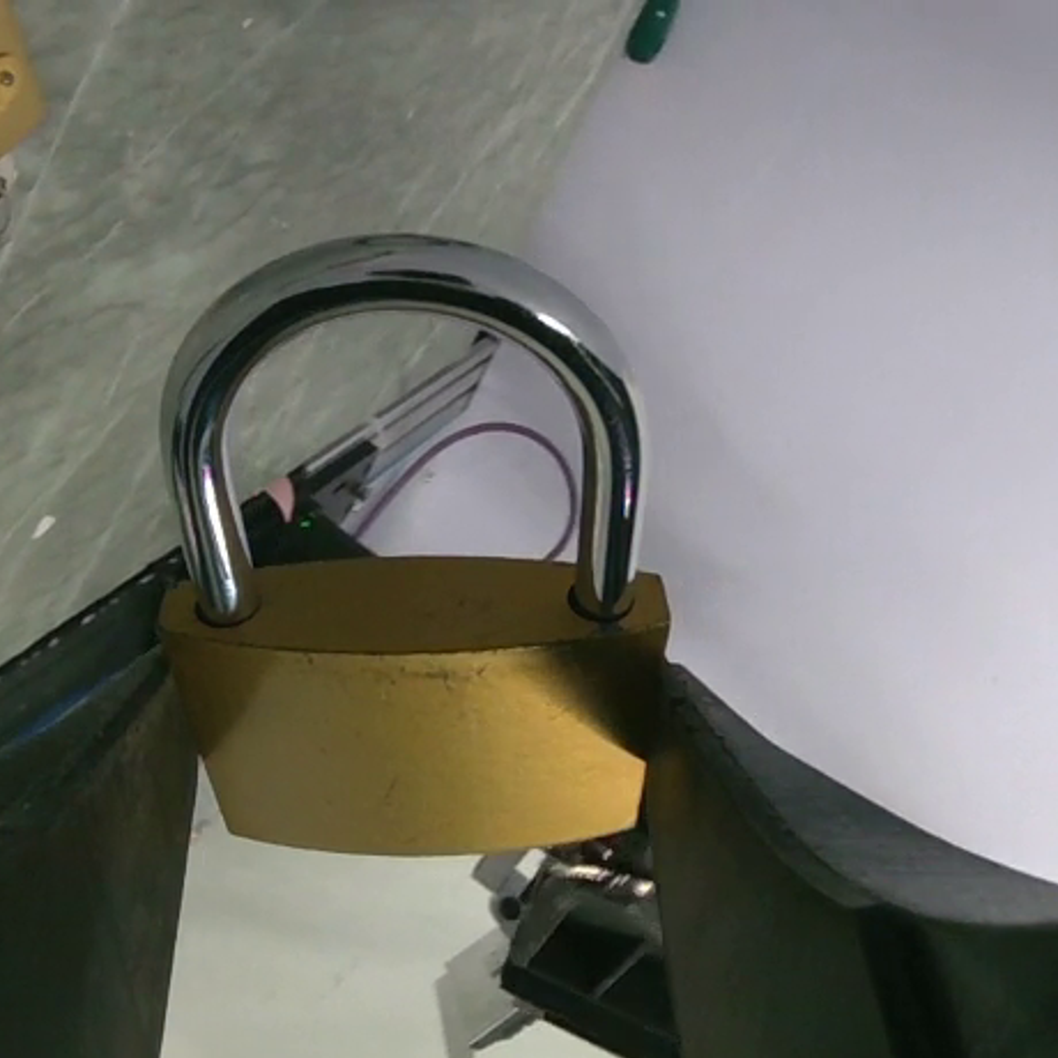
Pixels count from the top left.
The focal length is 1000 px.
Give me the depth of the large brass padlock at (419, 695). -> ~12 centimetres
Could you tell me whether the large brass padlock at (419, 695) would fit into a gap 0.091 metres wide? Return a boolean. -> true
